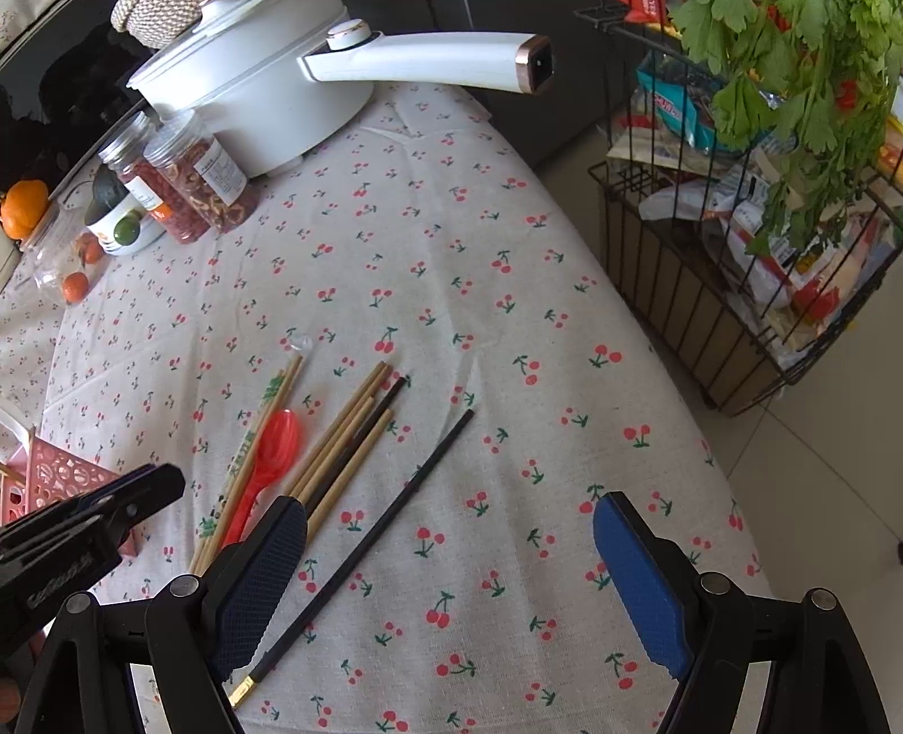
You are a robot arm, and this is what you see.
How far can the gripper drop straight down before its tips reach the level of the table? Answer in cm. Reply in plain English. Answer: I'd estimate 6.8 centimeters.
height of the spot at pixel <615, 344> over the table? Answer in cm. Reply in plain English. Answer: It's 0.0 centimeters up.
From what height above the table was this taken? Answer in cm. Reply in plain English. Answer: The camera is at 19.7 centimeters.
